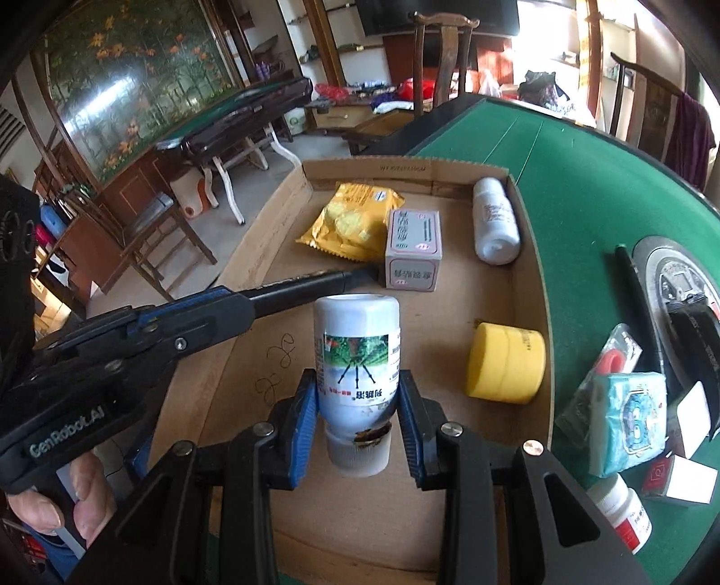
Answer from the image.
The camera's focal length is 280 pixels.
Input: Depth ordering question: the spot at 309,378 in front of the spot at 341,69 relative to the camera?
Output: yes
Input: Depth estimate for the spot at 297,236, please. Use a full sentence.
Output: The spot at 297,236 sits 243 mm from the camera.
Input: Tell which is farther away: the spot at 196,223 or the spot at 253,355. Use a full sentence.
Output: Measured from the camera, the farther of the spot at 196,223 and the spot at 253,355 is the spot at 196,223.
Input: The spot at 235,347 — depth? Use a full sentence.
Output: The camera sees the spot at 235,347 at a depth of 190 mm.
